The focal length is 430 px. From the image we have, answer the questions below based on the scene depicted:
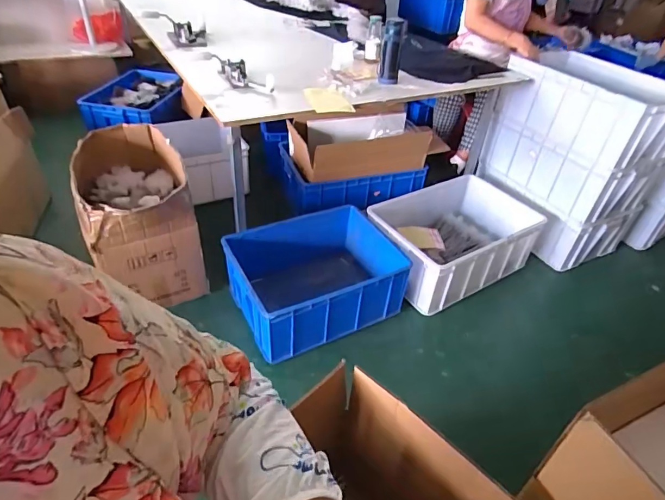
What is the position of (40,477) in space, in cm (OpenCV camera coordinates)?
(-10.2, 7.9, 15.3)

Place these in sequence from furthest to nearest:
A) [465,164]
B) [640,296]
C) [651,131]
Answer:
[465,164] → [640,296] → [651,131]

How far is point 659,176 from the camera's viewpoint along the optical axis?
5.382 feet

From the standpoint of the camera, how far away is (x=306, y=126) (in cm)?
187.6

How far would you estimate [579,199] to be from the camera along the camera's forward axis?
62.69 inches

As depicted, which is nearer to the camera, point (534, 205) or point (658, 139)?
point (658, 139)

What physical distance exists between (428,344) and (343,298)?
0.357 m

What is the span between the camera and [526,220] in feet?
5.919

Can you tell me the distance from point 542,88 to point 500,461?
1.290 m

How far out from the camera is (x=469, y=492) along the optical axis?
716 millimetres

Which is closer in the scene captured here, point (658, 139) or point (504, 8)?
point (658, 139)

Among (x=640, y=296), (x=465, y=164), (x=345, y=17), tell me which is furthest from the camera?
(x=345, y=17)

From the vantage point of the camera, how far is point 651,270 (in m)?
1.787

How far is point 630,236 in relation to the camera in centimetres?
186.5

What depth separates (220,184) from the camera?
1963 mm

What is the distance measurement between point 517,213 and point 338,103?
97.0 centimetres

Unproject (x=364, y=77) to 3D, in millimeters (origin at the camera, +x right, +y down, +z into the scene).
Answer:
(116, -617, 1540)

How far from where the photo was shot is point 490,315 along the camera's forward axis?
1601 millimetres

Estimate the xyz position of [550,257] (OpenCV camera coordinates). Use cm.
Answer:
(90.5, 2.9, 177.8)

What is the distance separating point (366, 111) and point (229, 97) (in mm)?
880

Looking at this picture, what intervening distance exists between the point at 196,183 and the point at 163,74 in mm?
1070

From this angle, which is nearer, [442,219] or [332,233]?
[332,233]

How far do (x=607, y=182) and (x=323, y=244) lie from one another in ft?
3.411
